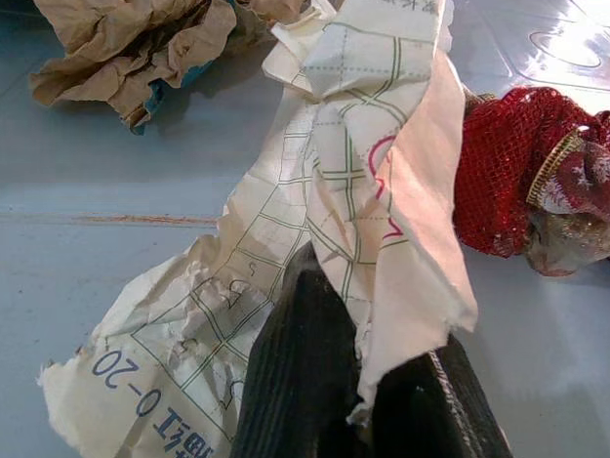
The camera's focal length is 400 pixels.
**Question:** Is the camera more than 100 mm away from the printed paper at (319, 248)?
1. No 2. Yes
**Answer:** 1

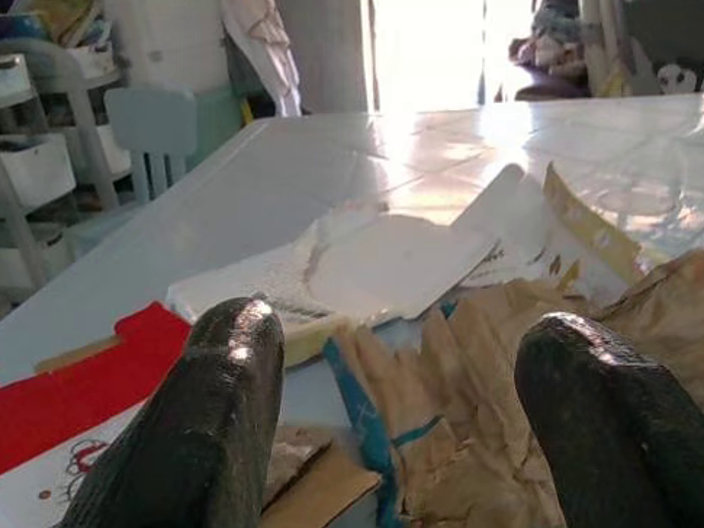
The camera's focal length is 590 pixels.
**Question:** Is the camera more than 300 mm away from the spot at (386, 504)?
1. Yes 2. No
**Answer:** 2

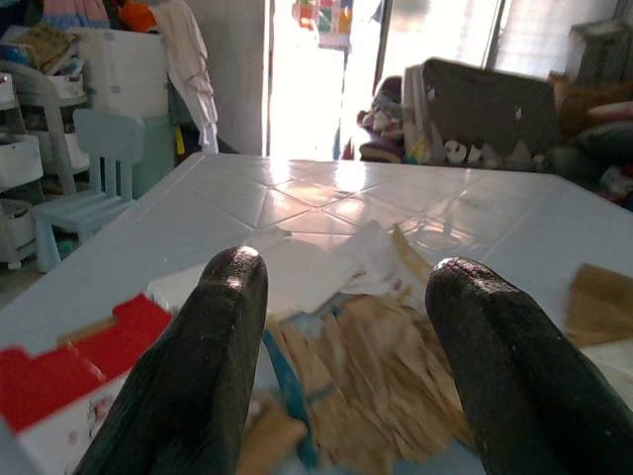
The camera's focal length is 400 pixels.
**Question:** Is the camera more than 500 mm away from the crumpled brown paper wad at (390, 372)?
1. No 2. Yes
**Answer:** 1

